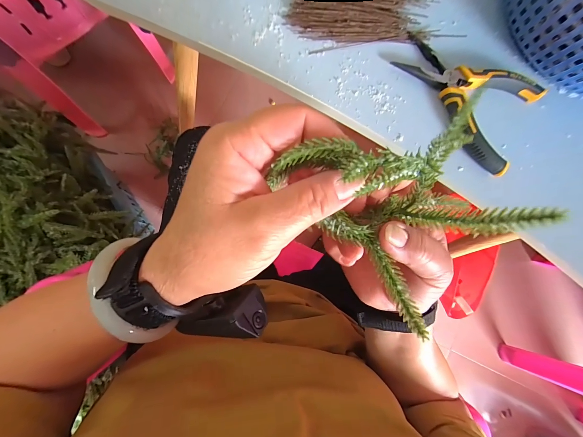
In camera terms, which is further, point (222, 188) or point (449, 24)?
point (449, 24)

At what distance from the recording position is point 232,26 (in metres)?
0.226

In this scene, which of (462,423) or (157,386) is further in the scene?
(462,423)

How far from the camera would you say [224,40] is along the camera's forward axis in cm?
22.4

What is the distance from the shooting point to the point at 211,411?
18.1cm

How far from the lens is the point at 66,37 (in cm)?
58.3

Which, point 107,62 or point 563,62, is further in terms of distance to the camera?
point 107,62

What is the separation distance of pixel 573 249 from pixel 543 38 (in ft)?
1.448

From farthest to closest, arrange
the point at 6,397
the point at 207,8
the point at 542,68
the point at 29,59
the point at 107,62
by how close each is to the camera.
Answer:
the point at 107,62, the point at 29,59, the point at 542,68, the point at 207,8, the point at 6,397

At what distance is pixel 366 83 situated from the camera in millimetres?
245

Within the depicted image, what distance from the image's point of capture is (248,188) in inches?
4.55

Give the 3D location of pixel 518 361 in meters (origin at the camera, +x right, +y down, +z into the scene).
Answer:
(0.870, 0.549, 0.960)

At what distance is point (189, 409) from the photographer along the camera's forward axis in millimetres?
180

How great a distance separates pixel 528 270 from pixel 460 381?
24.90 inches

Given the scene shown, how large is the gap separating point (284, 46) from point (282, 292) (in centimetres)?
28.0

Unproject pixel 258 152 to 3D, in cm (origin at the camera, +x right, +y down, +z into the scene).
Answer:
(-1.5, -3.0, 11.5)

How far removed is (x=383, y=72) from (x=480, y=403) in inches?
58.69

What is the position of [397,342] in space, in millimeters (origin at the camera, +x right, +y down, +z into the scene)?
(102, 119, 241)

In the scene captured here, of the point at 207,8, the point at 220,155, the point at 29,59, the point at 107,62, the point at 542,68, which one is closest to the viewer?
the point at 220,155

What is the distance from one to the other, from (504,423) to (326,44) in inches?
56.29

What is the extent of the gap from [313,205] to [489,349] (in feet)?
4.225

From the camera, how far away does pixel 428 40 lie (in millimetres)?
257

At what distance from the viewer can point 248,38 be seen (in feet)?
0.749
